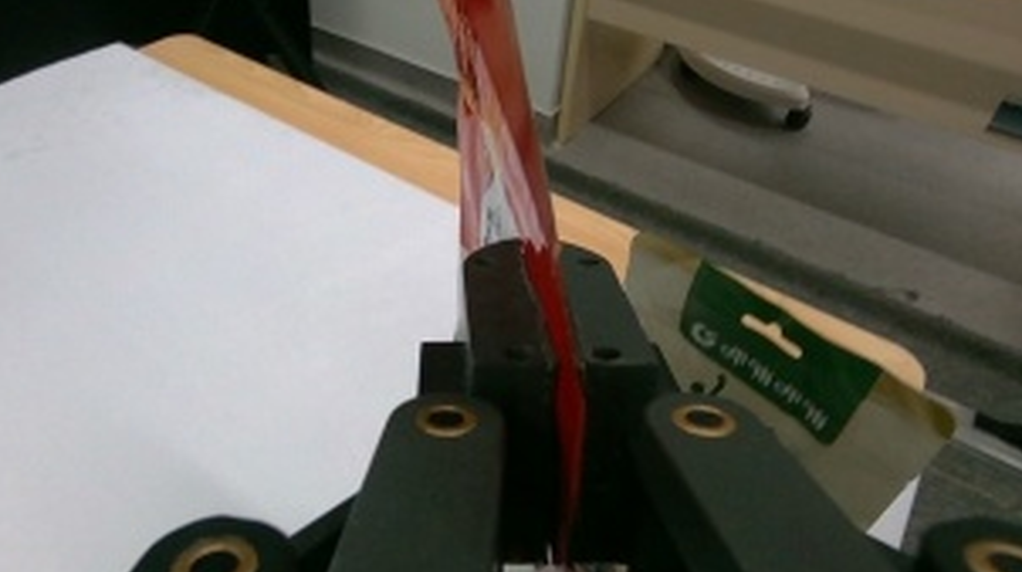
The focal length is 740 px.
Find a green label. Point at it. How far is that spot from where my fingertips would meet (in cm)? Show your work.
Where the fingertips would meet: pixel (523, 296), depth ≈ 11.2 cm
Green label: pixel (813, 380), depth ≈ 26.8 cm
Ahead = object depth − fingertip depth = 26.8 − 11.2 = 15.6 cm
Right of the fingertips ≈ 11.9 cm
Down from the fingertips ≈ 4.0 cm
Straight-line distance = √(ahead² + right² + down²) = √(15.6² + 11.9² + 4.0²) = 20.0 cm
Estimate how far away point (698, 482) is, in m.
0.061
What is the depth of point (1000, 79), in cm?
119.2
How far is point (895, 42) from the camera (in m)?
1.255
